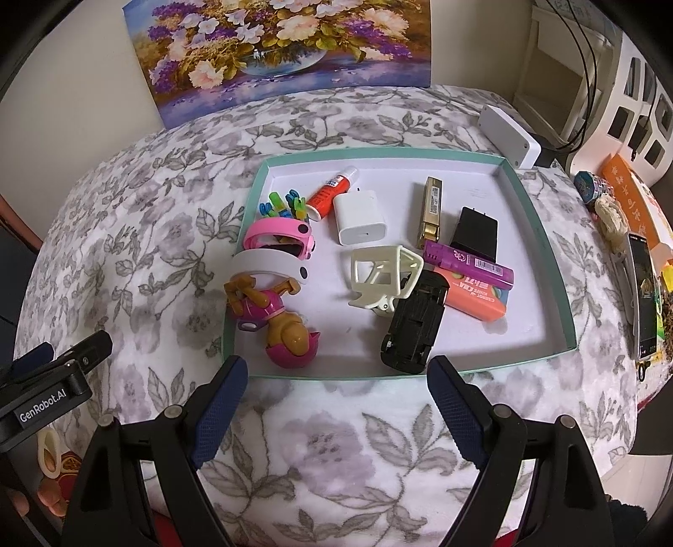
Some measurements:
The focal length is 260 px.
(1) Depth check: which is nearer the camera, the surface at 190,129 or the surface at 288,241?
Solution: The surface at 288,241
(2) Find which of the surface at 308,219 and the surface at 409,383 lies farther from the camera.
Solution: The surface at 308,219
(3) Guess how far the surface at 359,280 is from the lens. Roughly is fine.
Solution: 22 cm
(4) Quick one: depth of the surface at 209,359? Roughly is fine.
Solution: 20 cm
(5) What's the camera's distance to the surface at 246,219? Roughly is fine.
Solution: 23 cm
